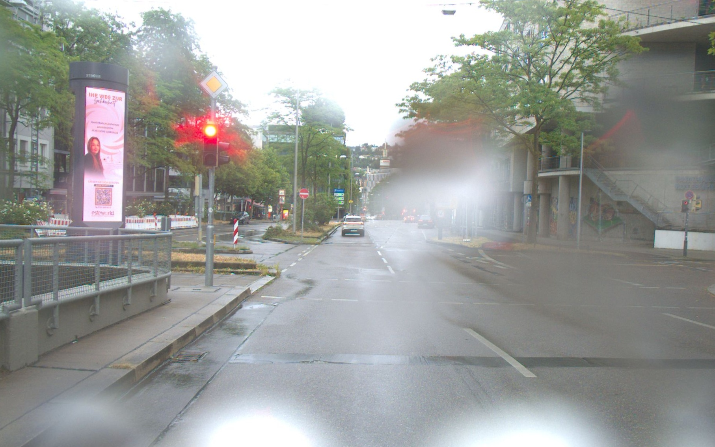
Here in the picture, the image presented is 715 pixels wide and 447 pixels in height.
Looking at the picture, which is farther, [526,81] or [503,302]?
[526,81]

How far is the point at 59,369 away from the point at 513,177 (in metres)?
63.2

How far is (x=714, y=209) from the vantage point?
37.9 meters

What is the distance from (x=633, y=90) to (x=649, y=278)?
2019 centimetres

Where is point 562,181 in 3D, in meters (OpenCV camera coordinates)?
(14.89, -2.87, 45.88)

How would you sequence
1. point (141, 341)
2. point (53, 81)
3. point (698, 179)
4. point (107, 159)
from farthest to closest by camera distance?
point (698, 179) > point (53, 81) > point (107, 159) > point (141, 341)

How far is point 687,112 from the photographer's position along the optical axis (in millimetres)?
41318

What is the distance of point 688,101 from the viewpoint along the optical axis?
38.0 m

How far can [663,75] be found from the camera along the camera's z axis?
4144 cm

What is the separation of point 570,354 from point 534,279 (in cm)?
1044

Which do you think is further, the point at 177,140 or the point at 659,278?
the point at 177,140

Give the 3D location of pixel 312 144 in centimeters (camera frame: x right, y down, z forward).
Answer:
(-409, -695, 5842)

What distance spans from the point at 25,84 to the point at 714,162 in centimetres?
3702

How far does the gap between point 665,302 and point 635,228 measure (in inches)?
1217

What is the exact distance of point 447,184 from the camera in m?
41.7

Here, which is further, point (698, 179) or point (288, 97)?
point (288, 97)

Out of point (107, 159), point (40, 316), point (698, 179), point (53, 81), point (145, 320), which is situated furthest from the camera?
point (698, 179)

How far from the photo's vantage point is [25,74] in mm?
28854

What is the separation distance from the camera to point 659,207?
40.1m

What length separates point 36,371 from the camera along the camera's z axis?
5825 mm

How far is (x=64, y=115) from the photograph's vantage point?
38210 millimetres

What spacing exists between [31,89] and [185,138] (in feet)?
107

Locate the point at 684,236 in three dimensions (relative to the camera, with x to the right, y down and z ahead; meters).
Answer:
(19.02, 0.74, 36.58)
